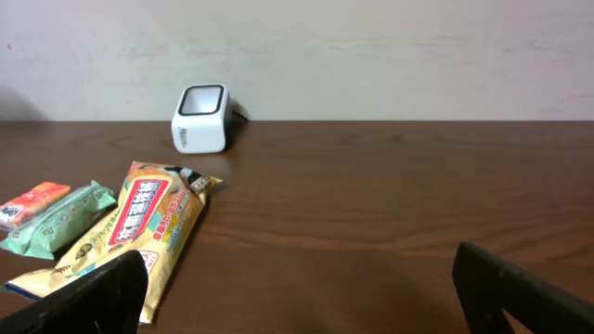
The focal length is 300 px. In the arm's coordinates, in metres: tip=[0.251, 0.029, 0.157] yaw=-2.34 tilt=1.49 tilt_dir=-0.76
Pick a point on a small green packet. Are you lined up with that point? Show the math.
Small green packet: pixel (50, 230)
Where the gripper would land if lowered straight down: below the picture
Gap right in the picture ≈ -0.272 m
Gap up in the picture ≈ 0.177 m
Picture right, in the arm's axes = (cos(yaw), sin(yaw)) = (cos(-2.34), sin(-2.34)) = (-0.696, -0.718)
Picture up, in the arm's axes = (-sin(yaw), cos(yaw)) = (0.718, -0.696)
Move = gap right · picture right + gap up · picture up = -0.272 · (-0.696, -0.718) + 0.177 · (0.718, -0.696) = (0.316, 0.072) m
Goal = tip + move = (0.251, 0.029) + (0.316, 0.072) = (0.567, 0.101) m
Length of the move = √(0.316² + 0.072²) = 0.324 m
Lined up (within 0.02 m)? 0.324 ≥ 0.02, so no
